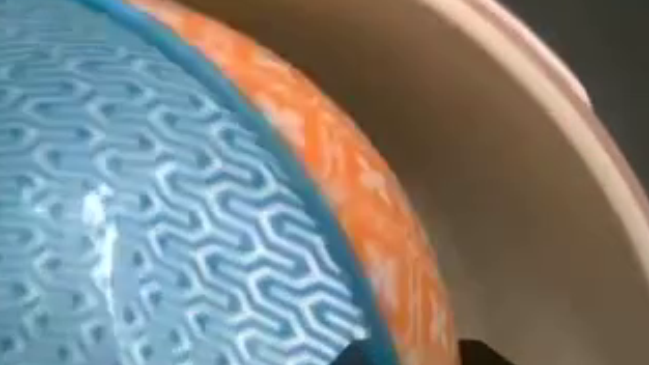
What's the distance between pixel (50, 90) and pixel (5, 38)? In inches, please.

0.4 in

Depth estimate for pixel (113, 63), please. In inches, please.

4.5 in

I'd like the distance from the camera to pixel (52, 332). In inches, please.

5.1 in

dist pixel (280, 144) to pixel (25, 21)? In inches, please.

2.0 in

Compute the depth of pixel (133, 191) in camera coordinates. In inches, please.

4.8 in

